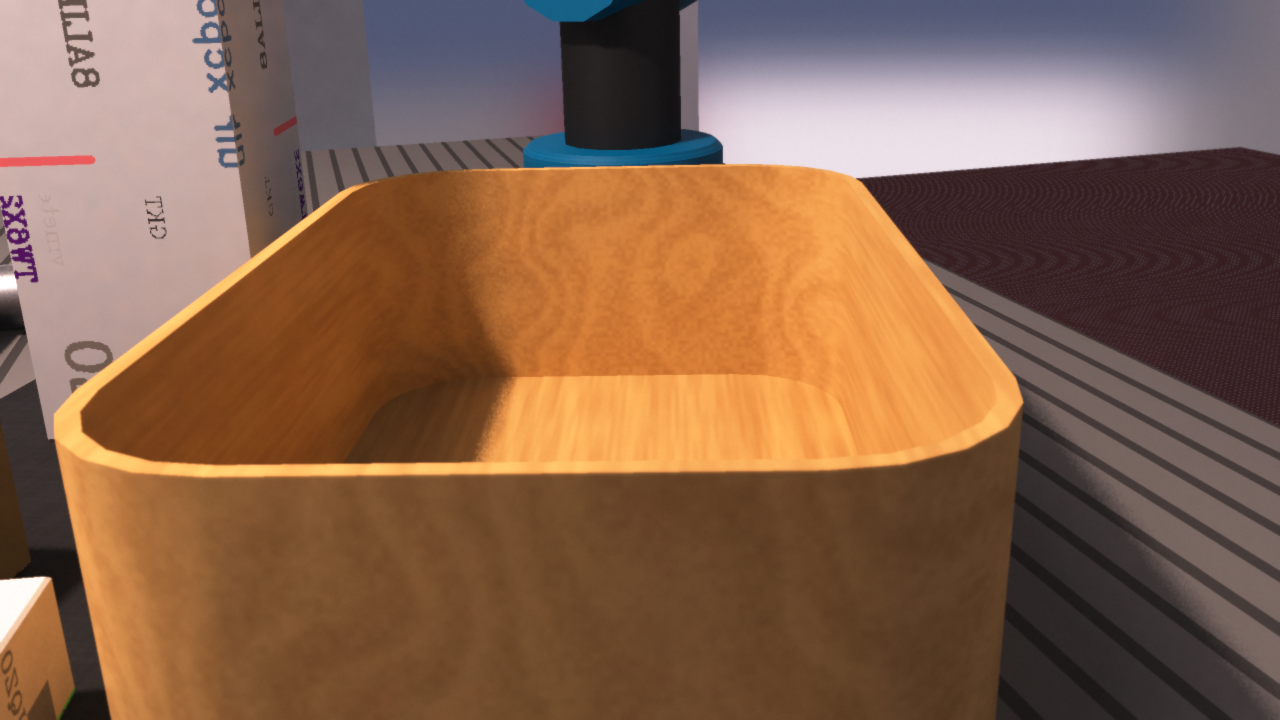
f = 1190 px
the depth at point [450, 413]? Point [450, 413] sits about 38.2 cm away.
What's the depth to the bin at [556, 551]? I'd estimate 16.9 cm.
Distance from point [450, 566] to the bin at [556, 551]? Estimated: 1.6 cm.
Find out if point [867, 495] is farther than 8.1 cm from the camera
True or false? true
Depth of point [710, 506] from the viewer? Approximately 16.6 cm.
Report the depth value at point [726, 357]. It's roughly 40.8 cm from the lens.
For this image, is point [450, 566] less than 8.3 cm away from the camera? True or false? false
